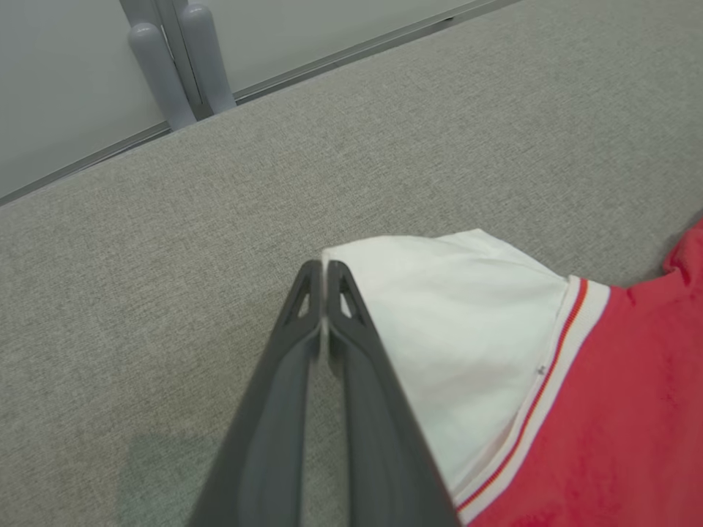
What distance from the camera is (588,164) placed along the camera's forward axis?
23.7 cm

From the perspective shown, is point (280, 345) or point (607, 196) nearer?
point (280, 345)

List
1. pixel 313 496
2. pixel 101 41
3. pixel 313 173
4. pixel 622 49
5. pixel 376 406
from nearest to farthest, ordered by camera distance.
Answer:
pixel 376 406 → pixel 313 496 → pixel 313 173 → pixel 622 49 → pixel 101 41

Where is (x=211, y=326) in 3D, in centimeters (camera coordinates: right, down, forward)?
(-6.7, 3.0, 16.6)

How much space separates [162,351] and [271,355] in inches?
4.50

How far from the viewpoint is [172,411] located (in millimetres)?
151

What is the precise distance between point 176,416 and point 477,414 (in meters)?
0.126

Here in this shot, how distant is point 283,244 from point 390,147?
9.3cm

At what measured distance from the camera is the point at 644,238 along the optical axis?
223 millimetres

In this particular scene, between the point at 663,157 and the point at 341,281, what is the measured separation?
273 millimetres

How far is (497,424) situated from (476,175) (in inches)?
5.43

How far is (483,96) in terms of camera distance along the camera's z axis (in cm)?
25.0

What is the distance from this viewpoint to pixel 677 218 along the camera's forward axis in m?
0.233

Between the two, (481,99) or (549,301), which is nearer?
(549,301)

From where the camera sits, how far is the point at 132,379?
153mm

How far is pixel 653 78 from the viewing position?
0.283 meters

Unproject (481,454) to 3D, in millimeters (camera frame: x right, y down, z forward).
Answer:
(50, 74, 146)

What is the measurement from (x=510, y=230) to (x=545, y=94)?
121 millimetres

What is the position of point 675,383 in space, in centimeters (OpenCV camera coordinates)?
(15.0, 5.6, 17.7)

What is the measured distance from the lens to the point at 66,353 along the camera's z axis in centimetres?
15.2

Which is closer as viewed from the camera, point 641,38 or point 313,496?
point 313,496

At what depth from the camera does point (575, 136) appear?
0.245 meters

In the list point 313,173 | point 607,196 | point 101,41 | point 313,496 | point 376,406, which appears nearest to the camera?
point 376,406
